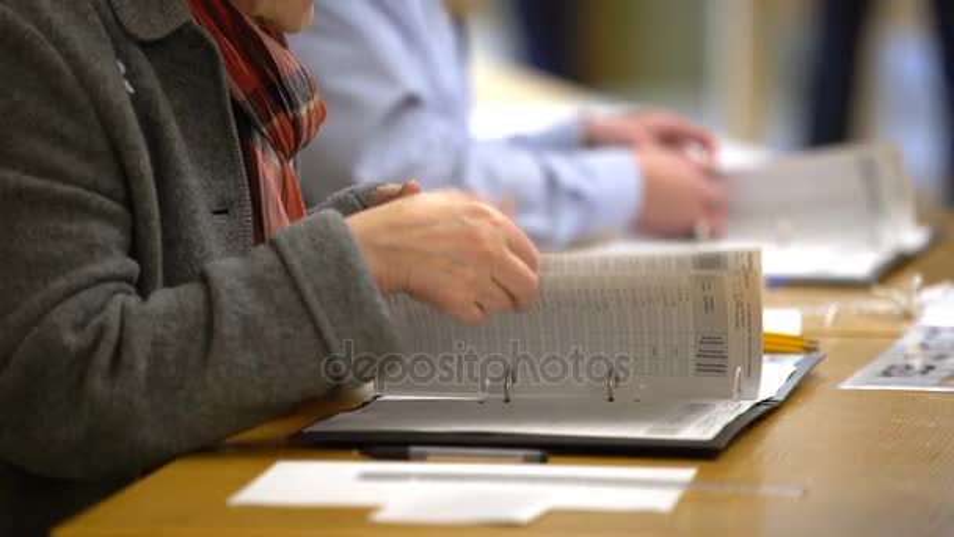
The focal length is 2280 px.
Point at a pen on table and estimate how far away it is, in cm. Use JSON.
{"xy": [455, 454], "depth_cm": 161.6}
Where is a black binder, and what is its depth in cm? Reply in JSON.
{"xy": [538, 434], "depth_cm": 164.2}
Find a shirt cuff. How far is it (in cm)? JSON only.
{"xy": [614, 189], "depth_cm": 298.7}
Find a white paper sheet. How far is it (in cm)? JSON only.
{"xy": [465, 490], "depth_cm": 151.4}
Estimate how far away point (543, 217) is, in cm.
298.9
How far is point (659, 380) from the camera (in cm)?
174.6
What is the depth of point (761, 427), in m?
1.689
